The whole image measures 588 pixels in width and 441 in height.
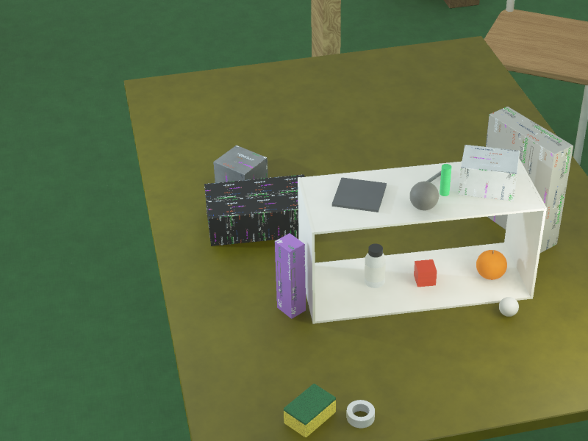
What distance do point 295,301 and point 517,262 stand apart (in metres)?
0.49

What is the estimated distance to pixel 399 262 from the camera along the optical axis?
2.35 m

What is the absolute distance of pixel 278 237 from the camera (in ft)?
7.95

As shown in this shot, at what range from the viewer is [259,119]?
2.83 metres

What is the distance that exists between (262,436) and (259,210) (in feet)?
1.92

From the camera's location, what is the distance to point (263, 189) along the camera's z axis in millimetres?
2446

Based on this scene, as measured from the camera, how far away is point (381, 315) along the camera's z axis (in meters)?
2.22

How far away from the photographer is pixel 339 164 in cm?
265.8

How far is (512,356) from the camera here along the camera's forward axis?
83.61 inches

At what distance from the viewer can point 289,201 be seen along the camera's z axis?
2411 millimetres

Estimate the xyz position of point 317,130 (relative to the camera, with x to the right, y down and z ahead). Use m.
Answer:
(0.061, -0.231, 2.781)

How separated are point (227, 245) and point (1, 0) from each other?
3325 mm

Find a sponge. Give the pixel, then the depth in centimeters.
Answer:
[309,410], 196.7 centimeters

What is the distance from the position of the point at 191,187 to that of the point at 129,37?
252.2cm

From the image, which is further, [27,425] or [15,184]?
[15,184]

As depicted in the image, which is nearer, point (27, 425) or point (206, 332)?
point (206, 332)

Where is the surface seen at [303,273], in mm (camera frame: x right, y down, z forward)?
(20, 105, 2174)
